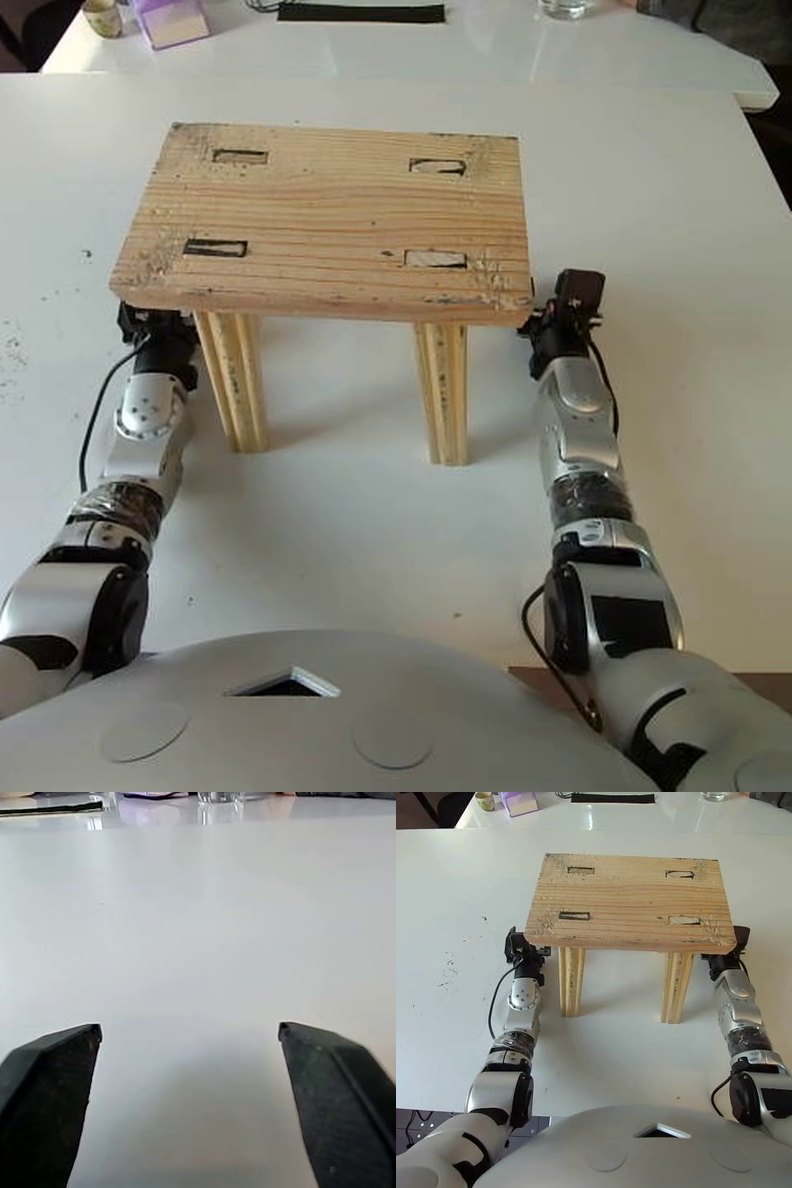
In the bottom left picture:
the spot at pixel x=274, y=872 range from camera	27 cm.
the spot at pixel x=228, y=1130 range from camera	9 cm.
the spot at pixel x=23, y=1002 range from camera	14 cm.
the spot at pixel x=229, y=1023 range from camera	13 cm.
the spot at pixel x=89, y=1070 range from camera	9 cm.
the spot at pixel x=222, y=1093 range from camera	10 cm.
